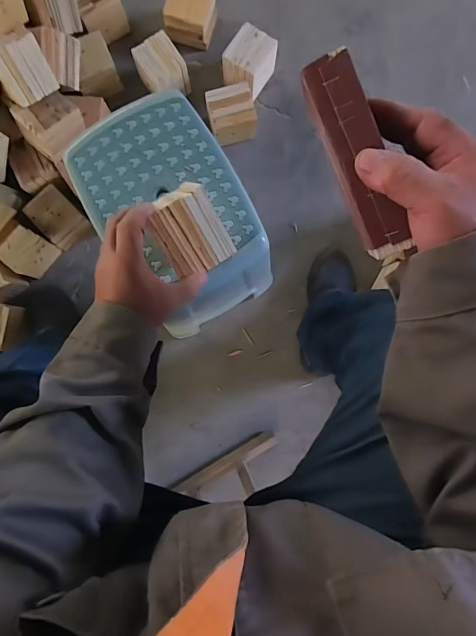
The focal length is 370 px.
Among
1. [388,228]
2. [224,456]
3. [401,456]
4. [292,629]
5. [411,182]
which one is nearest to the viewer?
[292,629]

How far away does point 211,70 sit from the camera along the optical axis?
2.878 feet

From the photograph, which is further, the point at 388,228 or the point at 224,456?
the point at 224,456

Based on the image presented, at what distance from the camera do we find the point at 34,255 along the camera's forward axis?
0.779 m

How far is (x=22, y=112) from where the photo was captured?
0.702 m

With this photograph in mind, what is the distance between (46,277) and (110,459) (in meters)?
0.656

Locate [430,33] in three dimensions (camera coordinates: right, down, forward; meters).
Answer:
(0.453, -0.669, 0.872)

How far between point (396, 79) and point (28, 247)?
936mm

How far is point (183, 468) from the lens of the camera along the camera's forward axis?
2.628 ft

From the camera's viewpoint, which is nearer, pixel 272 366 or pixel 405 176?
pixel 405 176

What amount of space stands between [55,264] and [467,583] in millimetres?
915

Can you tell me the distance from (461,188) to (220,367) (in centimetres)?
63.6

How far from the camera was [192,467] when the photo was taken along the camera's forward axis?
801mm

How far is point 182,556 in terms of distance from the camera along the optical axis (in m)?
0.243

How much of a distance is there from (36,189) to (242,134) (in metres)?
0.466

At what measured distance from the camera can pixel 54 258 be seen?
0.844 meters

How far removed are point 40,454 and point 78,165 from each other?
1.390ft

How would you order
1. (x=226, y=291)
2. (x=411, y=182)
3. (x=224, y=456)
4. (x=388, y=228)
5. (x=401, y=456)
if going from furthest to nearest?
1. (x=224, y=456)
2. (x=226, y=291)
3. (x=401, y=456)
4. (x=388, y=228)
5. (x=411, y=182)

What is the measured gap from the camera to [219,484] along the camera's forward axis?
0.772m

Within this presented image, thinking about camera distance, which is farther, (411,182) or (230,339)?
(230,339)

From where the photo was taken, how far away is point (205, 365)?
82.0 centimetres

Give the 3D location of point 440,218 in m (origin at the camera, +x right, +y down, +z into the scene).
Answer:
(0.132, -0.065, 0.243)

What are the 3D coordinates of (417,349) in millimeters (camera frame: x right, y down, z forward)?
(137, 24, 285)
